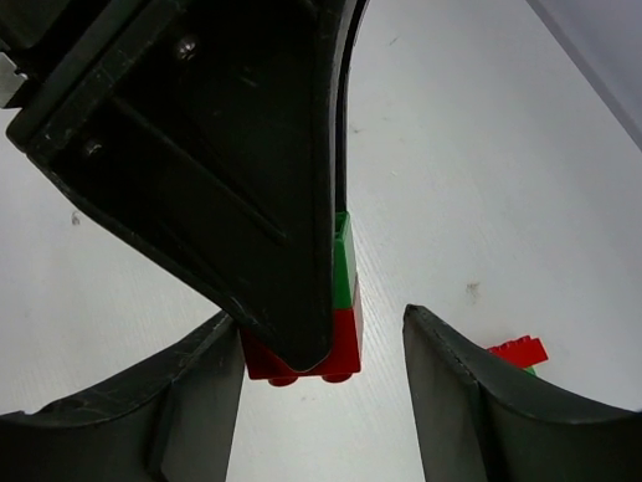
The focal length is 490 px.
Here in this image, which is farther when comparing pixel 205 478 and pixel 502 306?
pixel 502 306

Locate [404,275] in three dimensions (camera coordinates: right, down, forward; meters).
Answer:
(0.074, 0.030, 0.435)

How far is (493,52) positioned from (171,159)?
21.36 inches

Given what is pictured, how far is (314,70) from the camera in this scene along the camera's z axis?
0.299 feet

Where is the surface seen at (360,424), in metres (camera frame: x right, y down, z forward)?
(0.031, 0.144, 0.381)

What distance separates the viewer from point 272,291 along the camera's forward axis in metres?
0.115

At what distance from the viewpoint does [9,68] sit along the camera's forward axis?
89 millimetres

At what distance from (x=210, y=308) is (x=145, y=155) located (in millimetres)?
318

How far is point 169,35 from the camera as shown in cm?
8.9

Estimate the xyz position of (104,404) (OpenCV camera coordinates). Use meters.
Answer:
(-0.033, 0.025, 0.075)

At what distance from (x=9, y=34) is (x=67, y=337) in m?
0.348

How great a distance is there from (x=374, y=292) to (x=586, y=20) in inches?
16.63

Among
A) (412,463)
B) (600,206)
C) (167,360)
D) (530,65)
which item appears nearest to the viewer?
(167,360)

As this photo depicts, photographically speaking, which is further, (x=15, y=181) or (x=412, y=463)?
(x=15, y=181)

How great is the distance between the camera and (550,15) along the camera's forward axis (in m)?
0.594

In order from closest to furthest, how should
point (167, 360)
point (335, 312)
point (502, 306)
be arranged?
point (167, 360)
point (335, 312)
point (502, 306)

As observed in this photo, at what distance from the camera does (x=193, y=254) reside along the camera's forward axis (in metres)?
0.111

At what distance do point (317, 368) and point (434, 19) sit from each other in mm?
540

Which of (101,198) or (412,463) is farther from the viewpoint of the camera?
(412,463)

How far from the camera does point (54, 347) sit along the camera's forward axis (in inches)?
14.99

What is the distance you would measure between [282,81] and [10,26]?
5.0 centimetres

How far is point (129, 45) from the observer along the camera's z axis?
0.279ft

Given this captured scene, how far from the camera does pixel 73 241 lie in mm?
416
